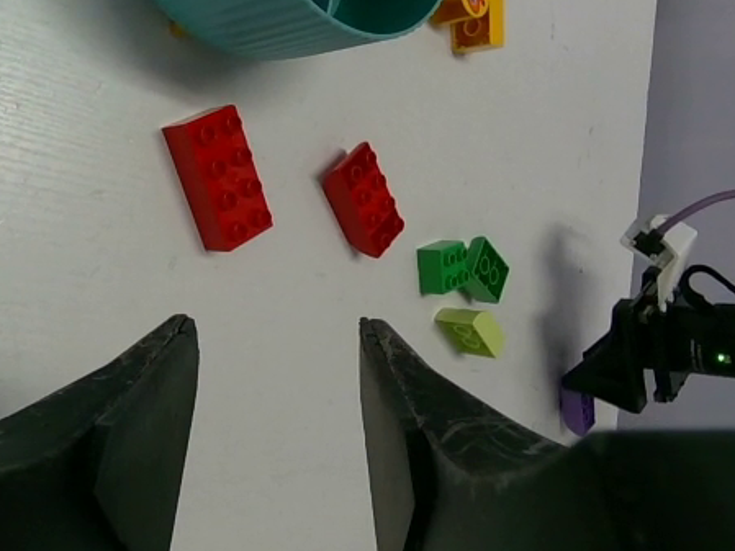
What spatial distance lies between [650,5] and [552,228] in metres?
0.377

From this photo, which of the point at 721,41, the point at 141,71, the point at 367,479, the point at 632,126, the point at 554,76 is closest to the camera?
the point at 141,71

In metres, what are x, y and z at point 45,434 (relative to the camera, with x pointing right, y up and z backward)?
(-0.040, -0.020, -0.076)

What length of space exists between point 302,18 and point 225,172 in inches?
3.36

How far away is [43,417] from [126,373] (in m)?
0.020

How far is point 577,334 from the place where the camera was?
2.246 ft

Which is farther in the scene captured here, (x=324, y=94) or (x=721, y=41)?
(x=721, y=41)

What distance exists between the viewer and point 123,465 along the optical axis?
0.292 ft

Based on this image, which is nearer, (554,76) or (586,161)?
(554,76)

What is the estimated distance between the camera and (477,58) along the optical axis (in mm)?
499

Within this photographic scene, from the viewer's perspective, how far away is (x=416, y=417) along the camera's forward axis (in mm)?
89

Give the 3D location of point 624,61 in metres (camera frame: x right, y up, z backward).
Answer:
(0.286, 0.241, -0.742)

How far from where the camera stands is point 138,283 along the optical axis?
28.5 centimetres

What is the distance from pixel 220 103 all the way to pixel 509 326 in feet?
1.136

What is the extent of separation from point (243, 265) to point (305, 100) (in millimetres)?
102

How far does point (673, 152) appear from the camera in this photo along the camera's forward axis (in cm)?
84.8

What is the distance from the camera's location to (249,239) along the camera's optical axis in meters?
0.311

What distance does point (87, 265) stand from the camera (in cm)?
26.4

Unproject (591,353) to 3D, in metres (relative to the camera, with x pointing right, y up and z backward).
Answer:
(0.203, -0.071, -0.610)

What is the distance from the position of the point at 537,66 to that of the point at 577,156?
11.7 centimetres

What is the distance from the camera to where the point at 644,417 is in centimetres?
82.9

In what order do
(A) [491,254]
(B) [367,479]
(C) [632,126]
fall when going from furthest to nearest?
(C) [632,126] → (A) [491,254] → (B) [367,479]

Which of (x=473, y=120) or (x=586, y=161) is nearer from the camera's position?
(x=473, y=120)
